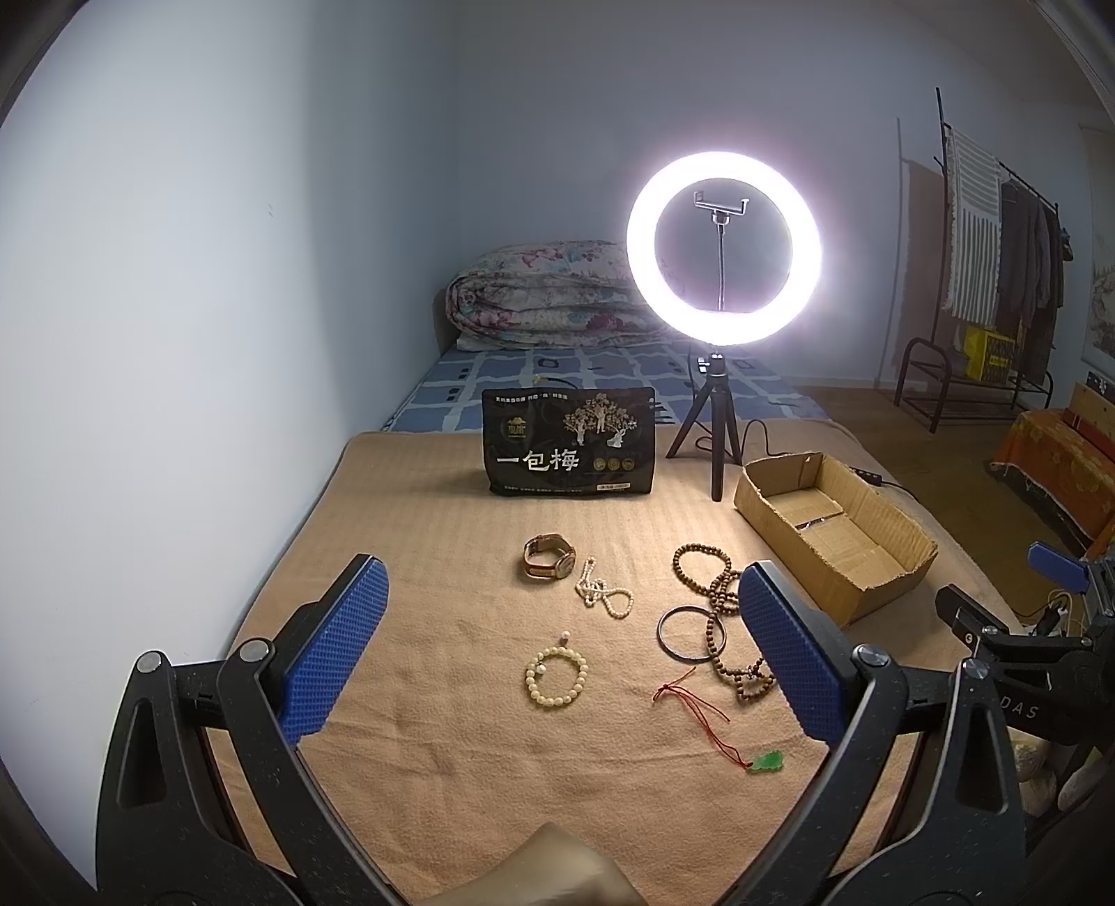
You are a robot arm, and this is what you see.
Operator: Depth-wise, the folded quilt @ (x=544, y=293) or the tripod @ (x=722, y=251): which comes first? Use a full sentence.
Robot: Of the tripod @ (x=722, y=251) and the folded quilt @ (x=544, y=293), the one nearer the lens is the tripod.
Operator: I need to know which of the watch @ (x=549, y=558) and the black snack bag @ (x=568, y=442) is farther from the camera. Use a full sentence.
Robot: Of the watch @ (x=549, y=558) and the black snack bag @ (x=568, y=442), the one with the larger depth is the black snack bag.
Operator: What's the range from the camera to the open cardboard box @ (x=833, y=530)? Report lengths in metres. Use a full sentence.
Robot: Looking through the camera, the open cardboard box @ (x=833, y=530) is about 0.490 metres away.
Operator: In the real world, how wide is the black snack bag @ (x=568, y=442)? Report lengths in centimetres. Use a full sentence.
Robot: The span of the black snack bag @ (x=568, y=442) from edge to edge is 14.9 centimetres.
